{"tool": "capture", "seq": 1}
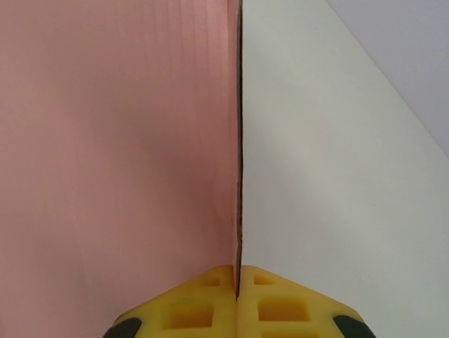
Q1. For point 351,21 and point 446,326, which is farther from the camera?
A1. Point 351,21

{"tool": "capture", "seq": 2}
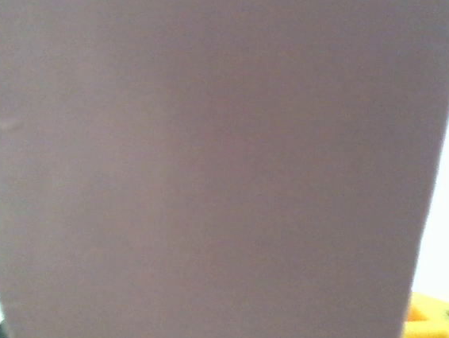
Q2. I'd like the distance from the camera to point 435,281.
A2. 40.6cm

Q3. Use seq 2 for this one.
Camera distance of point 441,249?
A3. 39.1cm

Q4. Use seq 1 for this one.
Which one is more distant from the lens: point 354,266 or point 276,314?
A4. Point 354,266

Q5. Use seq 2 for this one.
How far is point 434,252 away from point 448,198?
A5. 7.8cm

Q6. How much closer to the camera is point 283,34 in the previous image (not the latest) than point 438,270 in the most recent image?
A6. 5.6cm

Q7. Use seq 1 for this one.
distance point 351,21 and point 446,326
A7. 39.1cm

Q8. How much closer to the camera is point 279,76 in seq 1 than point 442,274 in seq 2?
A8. 8.1cm

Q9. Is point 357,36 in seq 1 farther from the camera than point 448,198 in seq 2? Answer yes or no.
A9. Yes

